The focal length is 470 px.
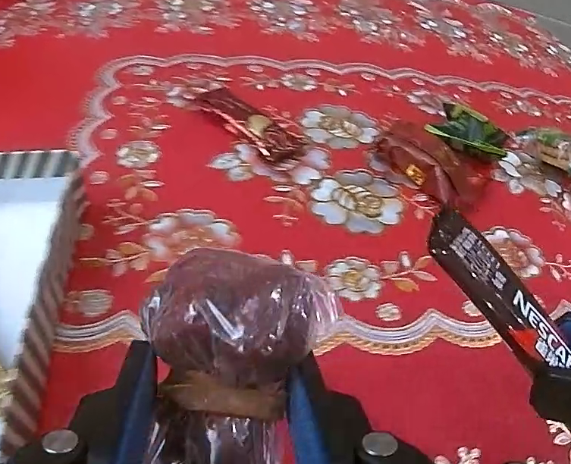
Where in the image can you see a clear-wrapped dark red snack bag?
(229,322)

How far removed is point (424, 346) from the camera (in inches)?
8.61

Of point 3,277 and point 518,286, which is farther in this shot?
point 3,277

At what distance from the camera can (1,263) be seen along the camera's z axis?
0.210 meters

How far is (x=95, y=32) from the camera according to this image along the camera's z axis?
40.5cm

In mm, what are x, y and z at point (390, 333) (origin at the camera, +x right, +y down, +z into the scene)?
(53, 49, 222)

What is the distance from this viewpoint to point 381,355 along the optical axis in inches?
8.37

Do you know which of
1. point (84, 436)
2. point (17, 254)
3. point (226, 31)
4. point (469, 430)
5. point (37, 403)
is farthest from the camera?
point (226, 31)

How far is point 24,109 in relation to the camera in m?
0.307

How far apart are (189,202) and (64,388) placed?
0.414 ft

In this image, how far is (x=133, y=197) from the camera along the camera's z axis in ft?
0.847

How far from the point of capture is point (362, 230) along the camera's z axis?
265 mm

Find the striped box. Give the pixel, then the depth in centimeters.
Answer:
(47, 284), 17.9 centimeters

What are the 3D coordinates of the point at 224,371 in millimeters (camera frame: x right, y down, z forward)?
(-14, 32, 104)

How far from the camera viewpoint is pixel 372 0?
1.795ft

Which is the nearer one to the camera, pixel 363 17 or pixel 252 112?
pixel 252 112

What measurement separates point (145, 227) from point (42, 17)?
0.356 meters

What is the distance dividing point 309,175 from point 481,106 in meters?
0.211

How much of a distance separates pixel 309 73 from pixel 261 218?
181mm
